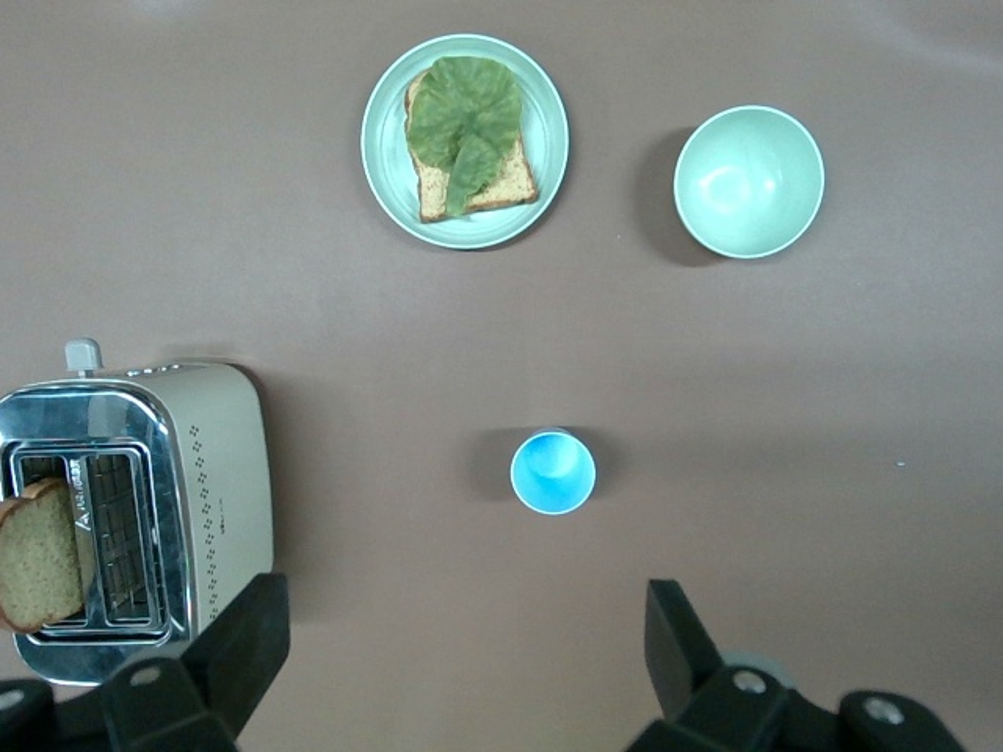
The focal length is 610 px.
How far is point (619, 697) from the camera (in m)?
0.668
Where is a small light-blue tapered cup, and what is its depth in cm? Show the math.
Position in the image: (552, 462)
Endpoints: (523, 502), (582, 444)
Size in pixels = sqrt((582 - 523)^2 + (502 - 444)^2) = 83 px
True size: about 8.4 cm
Distance = focal length * true size / size in pixels = 610 * 8.4 / 83 = 61.7 cm
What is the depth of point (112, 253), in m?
0.623
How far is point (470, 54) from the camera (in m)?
0.573
